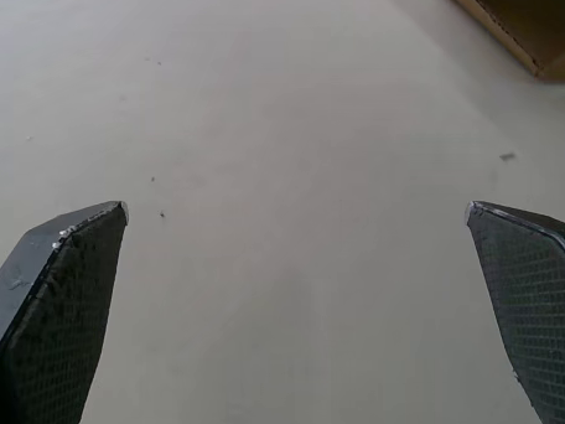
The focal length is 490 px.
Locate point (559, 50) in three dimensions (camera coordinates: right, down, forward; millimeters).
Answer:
(104, -61, 185)

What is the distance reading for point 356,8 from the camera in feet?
0.59

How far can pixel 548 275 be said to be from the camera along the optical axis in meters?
0.08

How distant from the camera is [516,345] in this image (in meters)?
0.09

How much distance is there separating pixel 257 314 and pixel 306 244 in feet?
0.08

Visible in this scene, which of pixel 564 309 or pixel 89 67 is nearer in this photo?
pixel 564 309

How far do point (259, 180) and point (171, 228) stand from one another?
3.0 centimetres

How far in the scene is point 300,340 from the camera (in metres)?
0.12

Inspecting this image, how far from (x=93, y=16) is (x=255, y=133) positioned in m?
0.07

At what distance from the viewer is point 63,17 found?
15.2 cm

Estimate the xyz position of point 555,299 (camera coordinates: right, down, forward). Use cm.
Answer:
(4.1, 1.3, 7.6)

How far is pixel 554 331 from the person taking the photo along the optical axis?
77mm

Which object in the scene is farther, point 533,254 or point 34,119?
point 34,119

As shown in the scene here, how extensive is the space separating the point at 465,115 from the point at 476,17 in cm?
4.7

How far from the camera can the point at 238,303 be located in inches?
4.95

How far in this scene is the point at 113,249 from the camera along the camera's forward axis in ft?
0.30

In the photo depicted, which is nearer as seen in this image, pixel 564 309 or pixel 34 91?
pixel 564 309

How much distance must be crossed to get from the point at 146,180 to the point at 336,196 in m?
0.06

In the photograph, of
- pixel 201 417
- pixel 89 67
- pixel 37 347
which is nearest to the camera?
pixel 37 347

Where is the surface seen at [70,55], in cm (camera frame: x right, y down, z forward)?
(-6.7, -5.0, 14.7)

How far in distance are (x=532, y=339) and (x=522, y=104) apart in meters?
0.12

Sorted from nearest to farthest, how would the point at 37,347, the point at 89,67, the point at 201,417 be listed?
the point at 37,347, the point at 201,417, the point at 89,67

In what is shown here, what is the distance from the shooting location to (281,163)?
147mm
